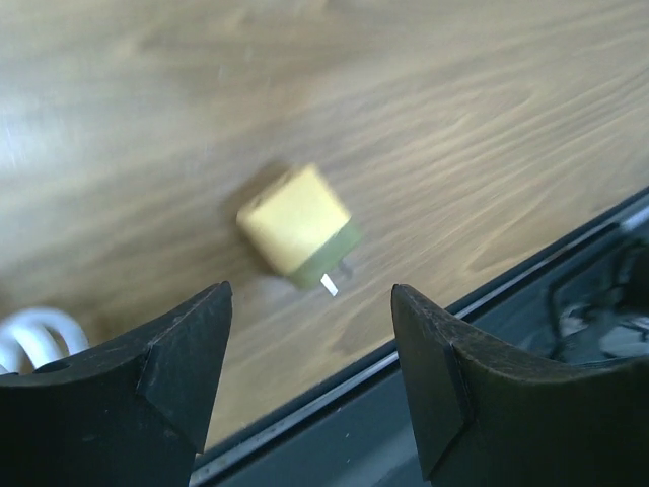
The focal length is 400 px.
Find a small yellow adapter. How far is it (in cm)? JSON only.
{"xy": [296, 222], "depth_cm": 17.4}
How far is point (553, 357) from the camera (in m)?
0.320
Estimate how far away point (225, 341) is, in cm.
14.3
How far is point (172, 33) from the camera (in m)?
0.165
